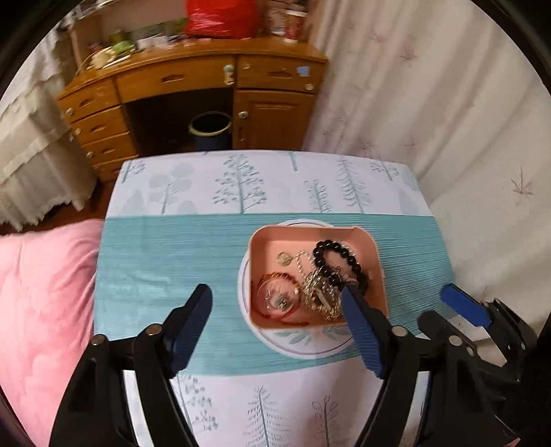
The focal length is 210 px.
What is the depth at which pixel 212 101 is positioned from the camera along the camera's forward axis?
1038 mm

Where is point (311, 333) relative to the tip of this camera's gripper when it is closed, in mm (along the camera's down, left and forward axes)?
(98, -51, 127)

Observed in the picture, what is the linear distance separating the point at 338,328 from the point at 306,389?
96 millimetres

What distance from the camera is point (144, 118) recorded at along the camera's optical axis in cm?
82.3

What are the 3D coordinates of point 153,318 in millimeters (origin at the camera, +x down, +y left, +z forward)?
(113, 161, 233)

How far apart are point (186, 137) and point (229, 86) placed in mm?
739

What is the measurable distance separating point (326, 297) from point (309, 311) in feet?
0.104

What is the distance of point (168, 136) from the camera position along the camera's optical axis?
3.929 feet

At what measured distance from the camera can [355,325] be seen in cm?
9.0

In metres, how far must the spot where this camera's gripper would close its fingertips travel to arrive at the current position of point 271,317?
0.144

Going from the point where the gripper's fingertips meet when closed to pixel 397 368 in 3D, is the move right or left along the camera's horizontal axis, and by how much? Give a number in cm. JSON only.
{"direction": "right", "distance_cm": 4.2}

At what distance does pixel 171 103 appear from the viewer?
3.213 ft

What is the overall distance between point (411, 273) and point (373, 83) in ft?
1.653

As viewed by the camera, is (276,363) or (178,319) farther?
(276,363)

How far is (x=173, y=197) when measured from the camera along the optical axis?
0.314 m

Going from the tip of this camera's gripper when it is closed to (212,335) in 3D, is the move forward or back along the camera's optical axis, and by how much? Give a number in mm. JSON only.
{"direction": "forward", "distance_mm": 108}

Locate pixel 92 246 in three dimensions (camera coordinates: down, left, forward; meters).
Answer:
(0.030, 0.451, 0.381)

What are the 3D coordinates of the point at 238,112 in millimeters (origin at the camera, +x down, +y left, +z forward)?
(-520, 152, 790)

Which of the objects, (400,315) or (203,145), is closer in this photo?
(400,315)

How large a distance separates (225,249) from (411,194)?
16.07 inches

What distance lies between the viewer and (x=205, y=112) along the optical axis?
1.050 metres

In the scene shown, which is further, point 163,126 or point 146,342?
point 163,126

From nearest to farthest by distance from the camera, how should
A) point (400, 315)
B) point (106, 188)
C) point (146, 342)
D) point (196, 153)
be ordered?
point (146, 342)
point (400, 315)
point (196, 153)
point (106, 188)

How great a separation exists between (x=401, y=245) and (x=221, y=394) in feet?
1.229

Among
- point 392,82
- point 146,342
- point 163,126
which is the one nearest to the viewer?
point 146,342

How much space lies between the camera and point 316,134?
2.794ft

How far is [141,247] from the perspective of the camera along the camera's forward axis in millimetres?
270
